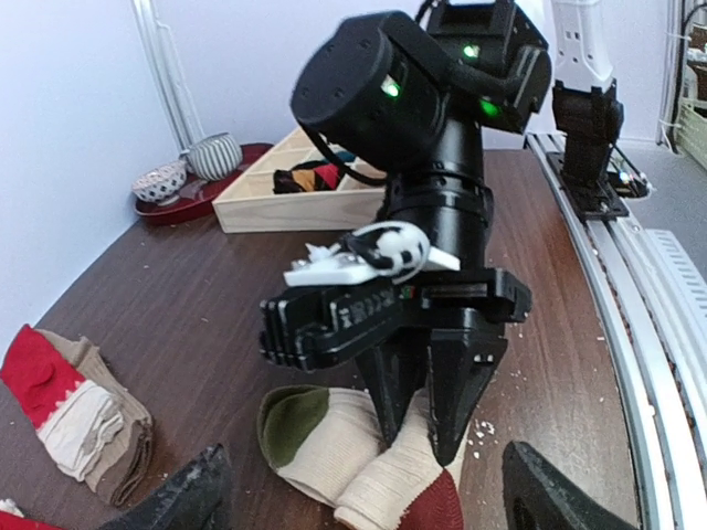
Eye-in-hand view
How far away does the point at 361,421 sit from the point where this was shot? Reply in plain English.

Looks like 8.7 inches.

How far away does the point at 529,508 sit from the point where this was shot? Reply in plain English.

Looks like 2.7 inches.

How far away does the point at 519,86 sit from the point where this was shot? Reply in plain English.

Looks like 6.8 inches.

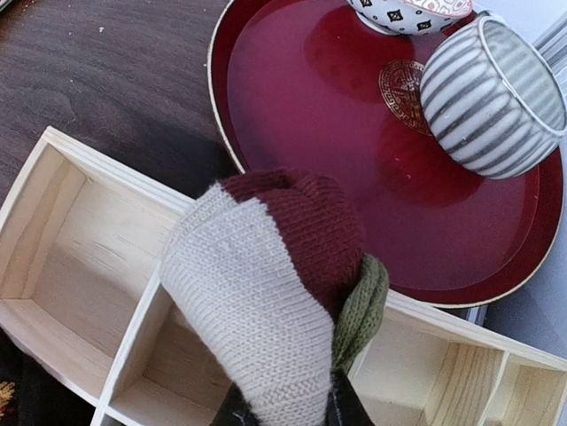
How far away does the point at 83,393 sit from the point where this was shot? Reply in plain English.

Looks like 3.3 inches.

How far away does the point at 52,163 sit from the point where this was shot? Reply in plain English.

Looks like 4.5 inches.

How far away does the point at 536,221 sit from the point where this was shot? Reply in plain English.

Looks like 7.3 inches.

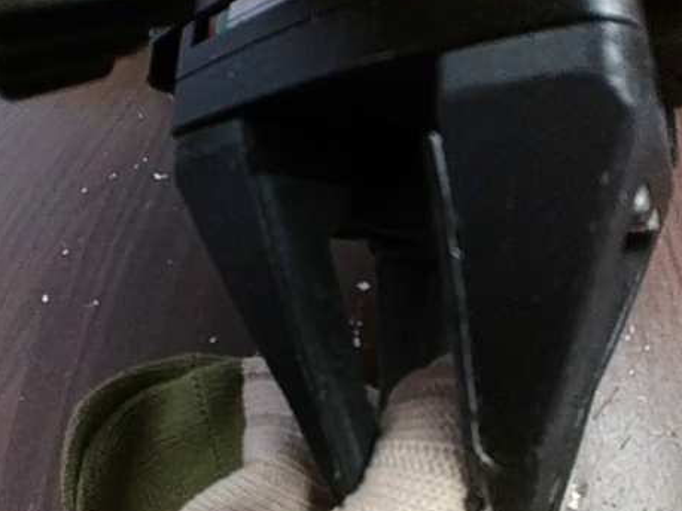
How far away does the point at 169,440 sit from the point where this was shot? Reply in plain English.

Looks like 4.2 inches.

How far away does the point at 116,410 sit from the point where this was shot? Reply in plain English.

Looks like 4.2 inches.

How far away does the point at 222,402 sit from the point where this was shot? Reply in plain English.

Looks like 4.4 inches.

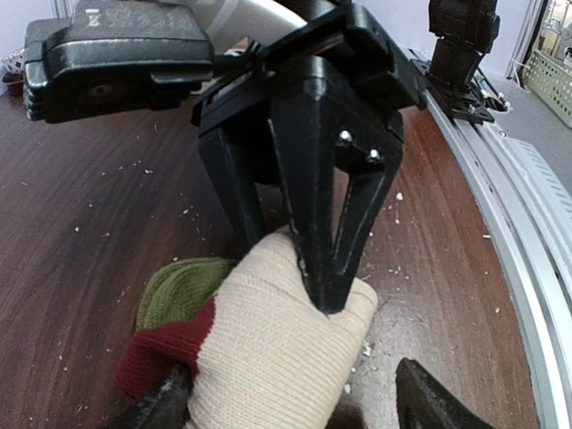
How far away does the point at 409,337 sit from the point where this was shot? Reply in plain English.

Looks like 5.1 inches.

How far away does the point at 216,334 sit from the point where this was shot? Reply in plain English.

Looks like 3.1 inches.

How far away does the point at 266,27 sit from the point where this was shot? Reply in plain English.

Looks like 3.7 inches.

